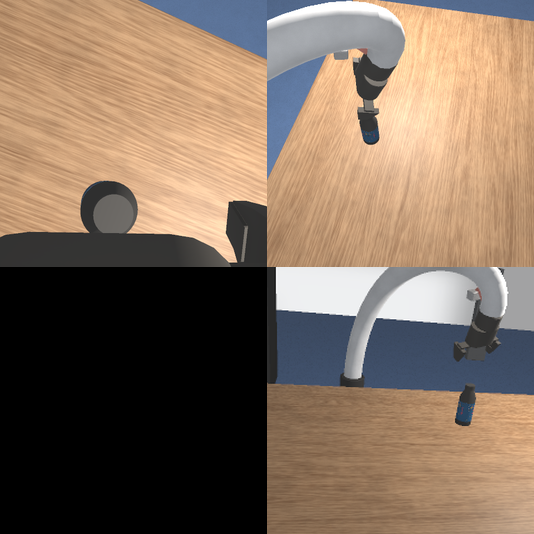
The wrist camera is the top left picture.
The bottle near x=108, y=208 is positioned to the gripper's left.
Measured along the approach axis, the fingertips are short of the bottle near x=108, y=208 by 8.1 cm.
